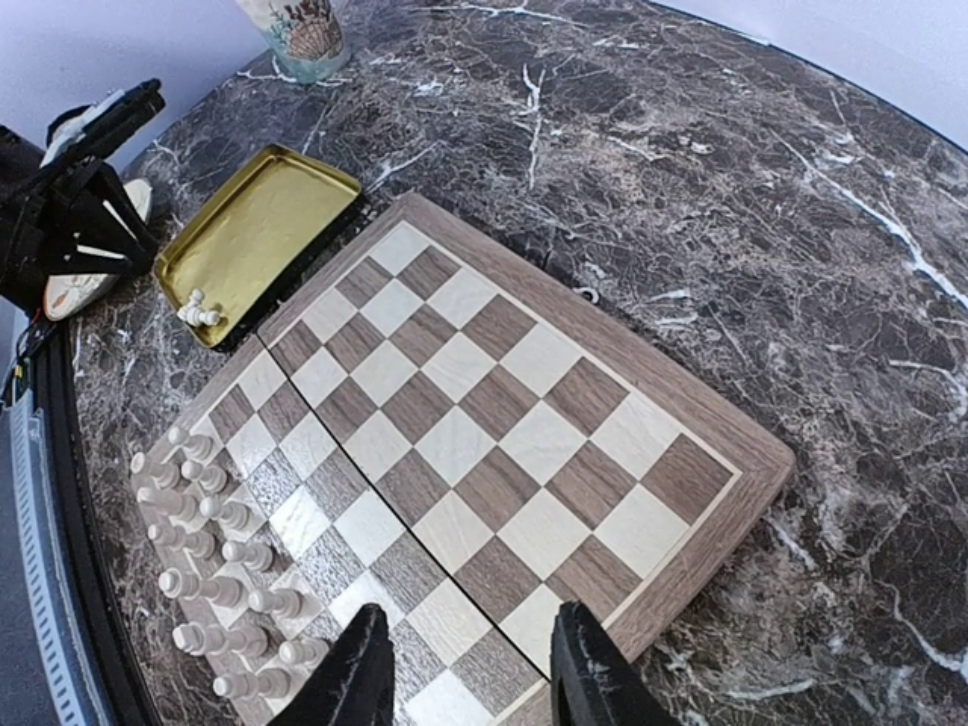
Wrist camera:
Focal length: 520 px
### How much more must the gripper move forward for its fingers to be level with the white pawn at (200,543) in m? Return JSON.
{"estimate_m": 0.122}

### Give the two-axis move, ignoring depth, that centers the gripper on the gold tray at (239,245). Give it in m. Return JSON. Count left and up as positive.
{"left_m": 0.203, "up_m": 0.002}

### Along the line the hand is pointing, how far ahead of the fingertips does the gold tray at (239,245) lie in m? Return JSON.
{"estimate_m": 0.355}

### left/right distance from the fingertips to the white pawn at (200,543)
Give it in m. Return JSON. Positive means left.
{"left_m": 0.153}

